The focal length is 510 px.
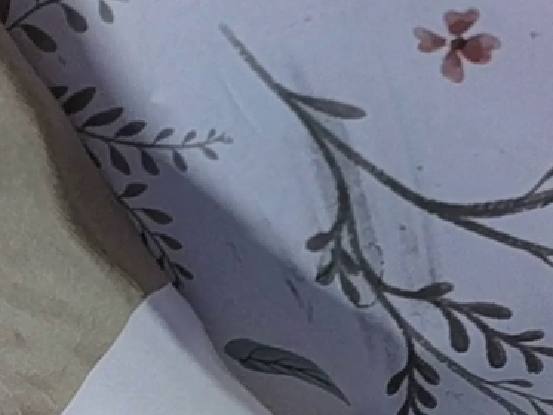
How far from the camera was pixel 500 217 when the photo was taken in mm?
72

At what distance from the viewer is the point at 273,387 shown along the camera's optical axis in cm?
9.4

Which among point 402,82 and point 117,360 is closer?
point 402,82

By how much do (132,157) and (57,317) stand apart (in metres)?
0.05

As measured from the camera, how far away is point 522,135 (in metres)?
0.07

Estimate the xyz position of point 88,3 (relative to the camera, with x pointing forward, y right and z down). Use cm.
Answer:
(8.2, -3.5, -3.6)

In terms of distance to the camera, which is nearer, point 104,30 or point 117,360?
point 104,30

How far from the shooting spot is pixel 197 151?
0.274 feet

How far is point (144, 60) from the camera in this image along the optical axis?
0.08m

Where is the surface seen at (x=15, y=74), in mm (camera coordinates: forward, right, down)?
(91, -53, -26)

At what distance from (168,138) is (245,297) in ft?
0.10

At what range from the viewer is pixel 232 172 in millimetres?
83

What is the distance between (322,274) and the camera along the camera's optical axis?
0.274 feet

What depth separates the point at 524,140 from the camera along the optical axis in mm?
68

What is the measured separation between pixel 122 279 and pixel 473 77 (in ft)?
0.24

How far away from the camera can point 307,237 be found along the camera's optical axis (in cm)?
8.2

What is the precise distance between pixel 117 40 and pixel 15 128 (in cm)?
3.5

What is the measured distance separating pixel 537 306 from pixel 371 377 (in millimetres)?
32

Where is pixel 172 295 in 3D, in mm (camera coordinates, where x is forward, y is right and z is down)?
(94, -20, 17)

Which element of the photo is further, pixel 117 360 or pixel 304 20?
pixel 117 360
